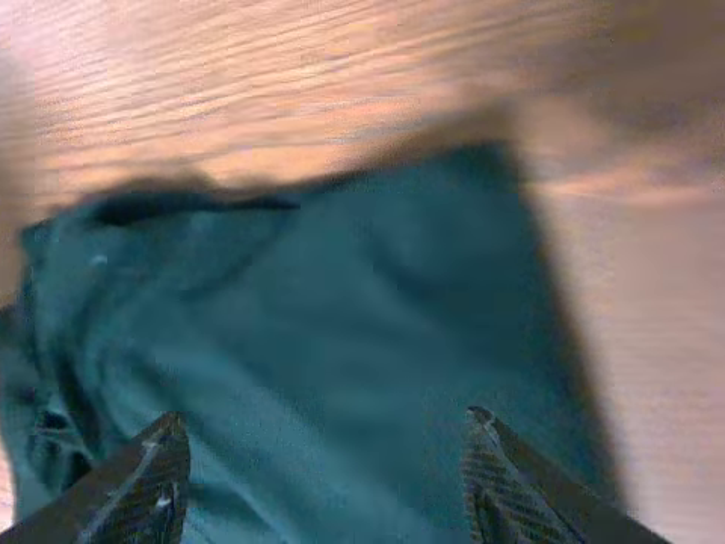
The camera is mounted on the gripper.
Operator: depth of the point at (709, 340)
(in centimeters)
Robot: Estimated at 20.1 cm.
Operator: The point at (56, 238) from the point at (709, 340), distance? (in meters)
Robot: Approximately 0.342 m.
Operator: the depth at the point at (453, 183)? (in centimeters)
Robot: 22.5 cm or so.
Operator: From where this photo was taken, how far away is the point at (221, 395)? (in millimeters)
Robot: Approximately 267 mm.
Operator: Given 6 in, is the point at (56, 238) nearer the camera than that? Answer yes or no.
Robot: no
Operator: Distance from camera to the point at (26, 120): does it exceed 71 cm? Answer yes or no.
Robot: no
